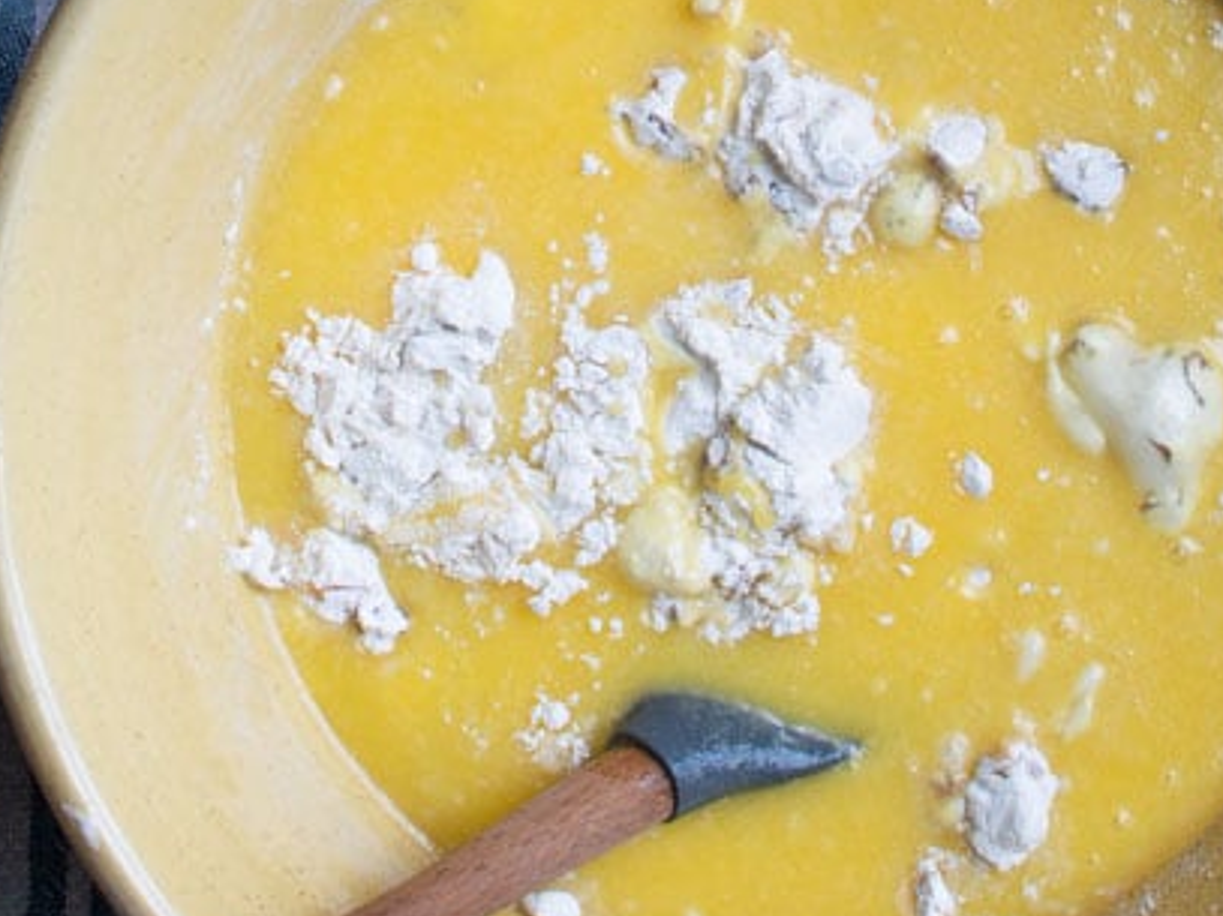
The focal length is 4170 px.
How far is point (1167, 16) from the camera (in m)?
0.79
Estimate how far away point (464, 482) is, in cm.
77.9
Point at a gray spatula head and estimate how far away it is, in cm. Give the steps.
Location: (725, 746)
Endpoints: (614, 734), (857, 752)
Apparent size = sqrt((857 - 614)^2 + (752 - 734)^2) = 244 px
True size: about 4.4 cm
Distance = focal length * true size / apparent size = 4170 * 4.4 / 244 = 75.2 cm
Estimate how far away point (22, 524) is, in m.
0.73
